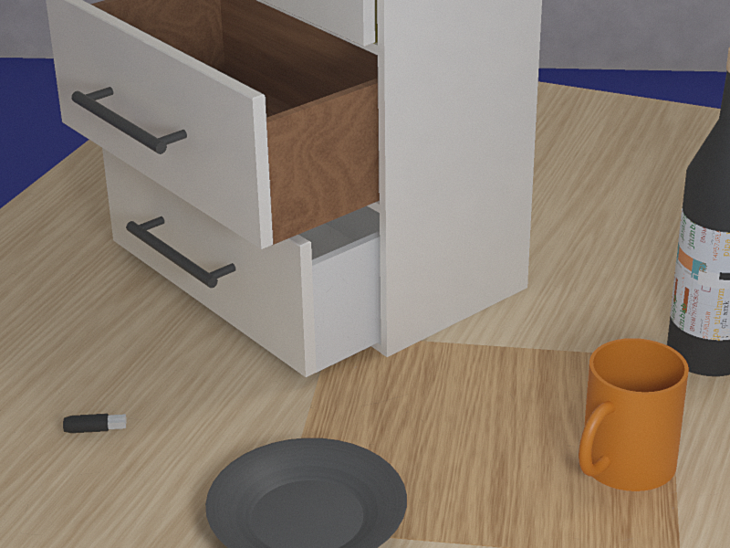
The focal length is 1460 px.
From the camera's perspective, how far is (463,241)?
1.36m

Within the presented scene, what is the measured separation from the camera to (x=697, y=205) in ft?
4.11

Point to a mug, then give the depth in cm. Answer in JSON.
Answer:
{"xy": [632, 421], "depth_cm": 115.5}

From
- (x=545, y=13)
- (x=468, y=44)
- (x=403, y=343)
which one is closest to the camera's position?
(x=468, y=44)

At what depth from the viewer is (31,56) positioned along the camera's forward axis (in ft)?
12.82

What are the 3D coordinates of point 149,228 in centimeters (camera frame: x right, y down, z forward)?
(-20.9, -4.4, 141.6)

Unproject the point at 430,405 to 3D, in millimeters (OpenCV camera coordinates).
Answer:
(58, 116, 1295)

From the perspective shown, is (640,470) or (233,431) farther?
(233,431)

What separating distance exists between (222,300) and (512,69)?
13.70 inches

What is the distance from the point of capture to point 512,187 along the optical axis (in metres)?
1.38

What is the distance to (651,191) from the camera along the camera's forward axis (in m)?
1.63

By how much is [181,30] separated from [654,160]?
57.8cm

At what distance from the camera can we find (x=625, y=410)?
115.2 centimetres

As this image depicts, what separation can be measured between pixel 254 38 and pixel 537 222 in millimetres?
365

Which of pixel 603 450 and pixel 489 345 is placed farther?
pixel 489 345

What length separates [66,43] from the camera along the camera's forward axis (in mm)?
1365

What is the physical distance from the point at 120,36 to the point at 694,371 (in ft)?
1.95

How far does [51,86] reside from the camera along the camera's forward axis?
375.0 cm
